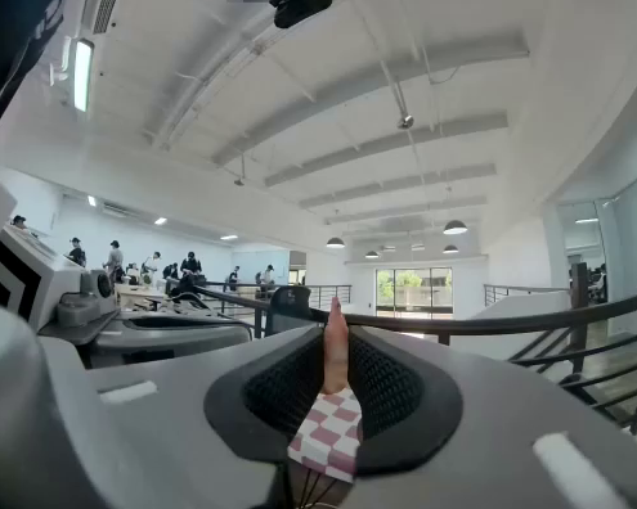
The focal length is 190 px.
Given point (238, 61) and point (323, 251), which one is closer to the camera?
point (238, 61)

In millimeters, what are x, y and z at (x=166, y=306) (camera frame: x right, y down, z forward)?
(-987, 358, 1113)

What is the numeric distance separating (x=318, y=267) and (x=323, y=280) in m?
0.46

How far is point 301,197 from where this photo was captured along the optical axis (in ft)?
18.15

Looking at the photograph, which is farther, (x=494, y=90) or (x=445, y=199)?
(x=445, y=199)

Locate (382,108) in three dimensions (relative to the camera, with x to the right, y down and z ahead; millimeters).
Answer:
(920, -2137, 2291)

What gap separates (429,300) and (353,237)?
322.2cm

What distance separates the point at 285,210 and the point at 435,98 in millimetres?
4359

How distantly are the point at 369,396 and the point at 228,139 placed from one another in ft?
13.37

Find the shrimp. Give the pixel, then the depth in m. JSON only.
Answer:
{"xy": [333, 347], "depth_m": 0.102}

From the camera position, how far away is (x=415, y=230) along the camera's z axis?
5.66 m

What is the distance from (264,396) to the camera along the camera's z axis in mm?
64

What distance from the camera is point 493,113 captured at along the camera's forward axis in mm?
1865

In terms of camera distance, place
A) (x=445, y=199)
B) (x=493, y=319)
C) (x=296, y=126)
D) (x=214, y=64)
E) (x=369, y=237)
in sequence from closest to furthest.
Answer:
(x=493, y=319), (x=214, y=64), (x=296, y=126), (x=445, y=199), (x=369, y=237)

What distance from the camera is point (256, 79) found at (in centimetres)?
186.5

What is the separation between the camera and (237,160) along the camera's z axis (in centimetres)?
363.9

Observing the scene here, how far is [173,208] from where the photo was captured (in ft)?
11.26

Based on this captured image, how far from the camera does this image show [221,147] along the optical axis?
10.801 ft
